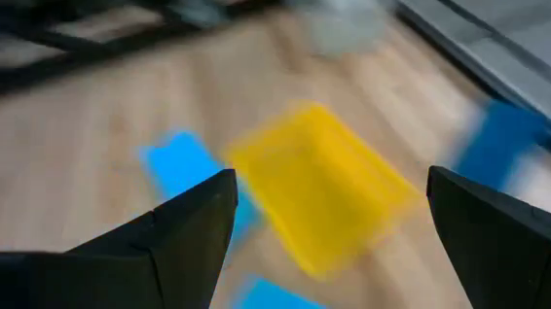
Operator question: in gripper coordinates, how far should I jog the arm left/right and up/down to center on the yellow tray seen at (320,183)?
It's 0.2 cm to the right and 11.9 cm down.
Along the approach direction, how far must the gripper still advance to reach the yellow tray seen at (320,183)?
It's 20.9 cm.
